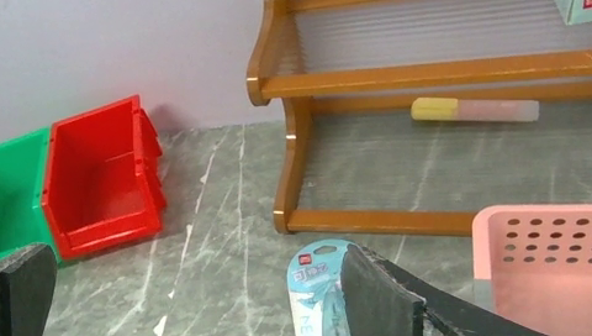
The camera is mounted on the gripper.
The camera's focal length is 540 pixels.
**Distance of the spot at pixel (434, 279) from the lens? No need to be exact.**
Roughly 49 cm

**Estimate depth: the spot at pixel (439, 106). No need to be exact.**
Roughly 58 cm

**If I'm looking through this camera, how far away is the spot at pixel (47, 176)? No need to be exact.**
Roughly 57 cm

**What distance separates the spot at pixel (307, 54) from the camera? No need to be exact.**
Roughly 56 cm

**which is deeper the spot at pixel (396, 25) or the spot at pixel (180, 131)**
The spot at pixel (180, 131)

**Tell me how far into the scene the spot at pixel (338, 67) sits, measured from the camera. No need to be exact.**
Roughly 56 cm

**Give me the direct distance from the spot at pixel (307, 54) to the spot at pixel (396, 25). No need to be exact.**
Roughly 9 cm

